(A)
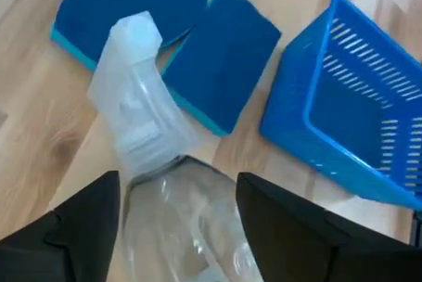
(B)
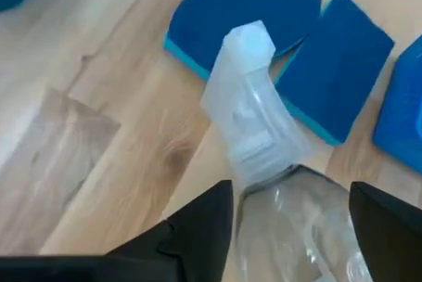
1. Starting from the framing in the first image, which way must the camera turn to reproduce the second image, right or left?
left
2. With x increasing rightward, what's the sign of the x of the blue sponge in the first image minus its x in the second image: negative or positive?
negative
